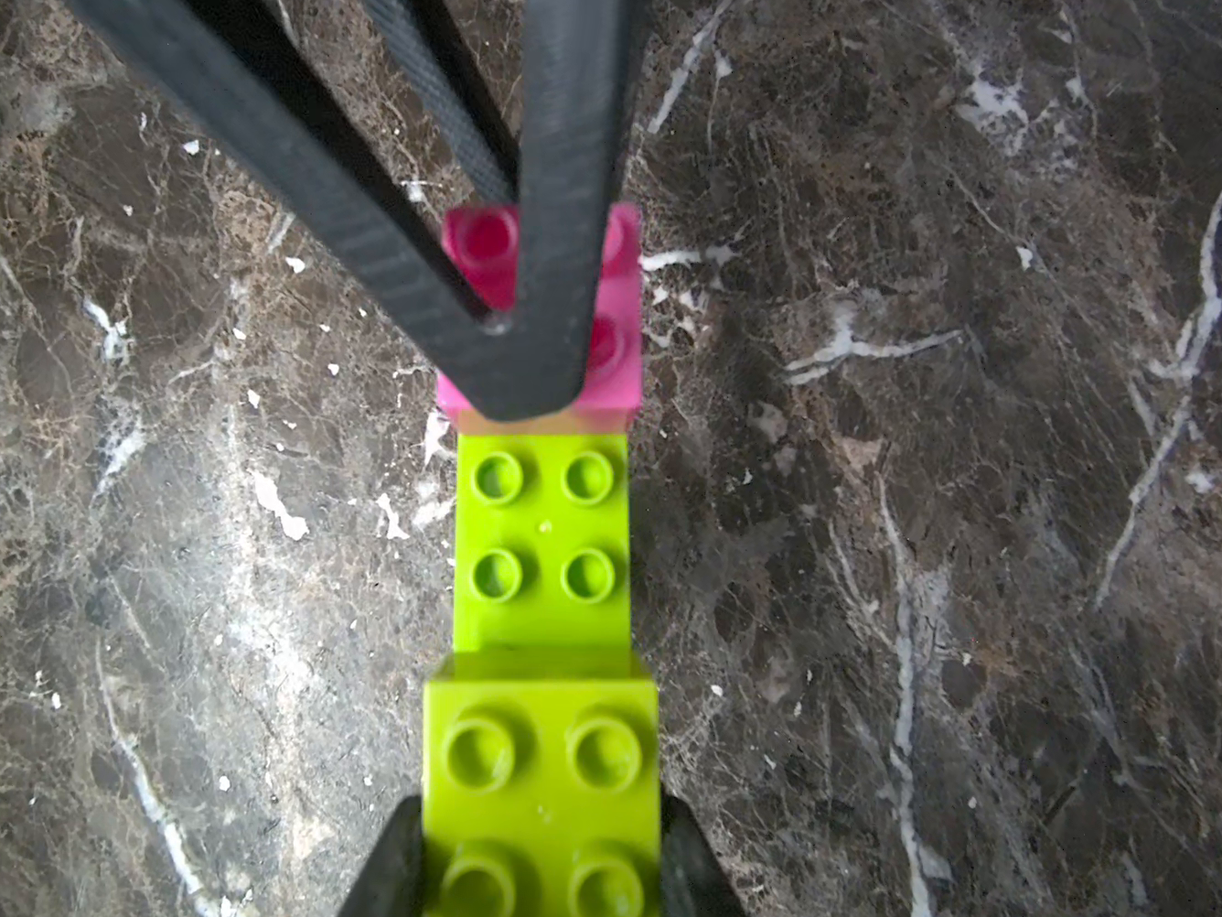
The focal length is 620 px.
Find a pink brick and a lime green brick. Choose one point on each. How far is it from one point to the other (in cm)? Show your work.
Pink brick: pixel (478, 230), depth ≈ 9.5 cm
Lime green brick: pixel (539, 775), depth ≈ 8.0 cm
Offset across the image ≈ 7.2 cm
Depth offset = 9.5 - 8.0 = 1.5 cm
Distance = √(offset across the image² + depth offset²) = √(7.2² + 1.5²) = 7.4 cm
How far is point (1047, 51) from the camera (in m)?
0.258
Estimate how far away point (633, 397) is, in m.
0.096
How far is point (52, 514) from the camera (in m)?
0.242
